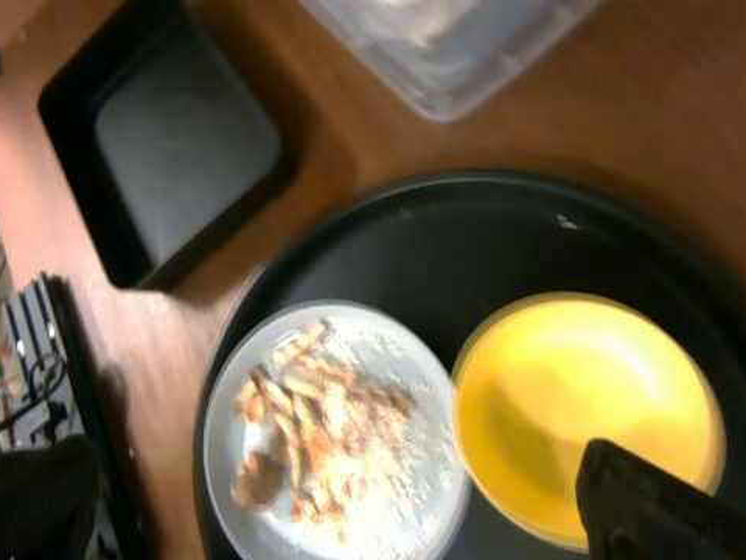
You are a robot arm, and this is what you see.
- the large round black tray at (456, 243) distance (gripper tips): 25.9 cm
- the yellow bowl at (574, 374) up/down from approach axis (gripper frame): down 9.0 cm
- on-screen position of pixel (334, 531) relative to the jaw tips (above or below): below
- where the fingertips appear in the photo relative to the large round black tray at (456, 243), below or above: below
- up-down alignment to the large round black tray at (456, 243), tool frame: down 4.7 cm
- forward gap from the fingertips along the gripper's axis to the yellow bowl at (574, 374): 15.6 cm
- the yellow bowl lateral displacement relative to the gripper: right 12.9 cm
